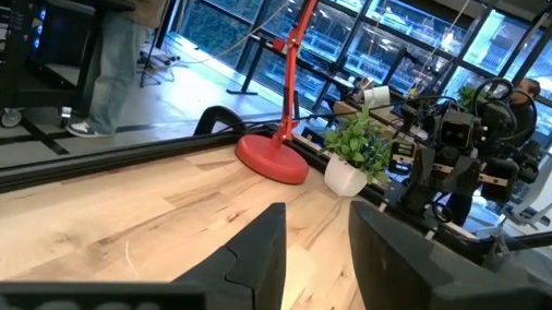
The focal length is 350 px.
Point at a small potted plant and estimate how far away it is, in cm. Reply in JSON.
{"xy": [358, 143], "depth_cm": 64.9}
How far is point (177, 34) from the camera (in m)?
4.986
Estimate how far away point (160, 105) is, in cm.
329.8
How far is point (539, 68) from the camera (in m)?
3.942
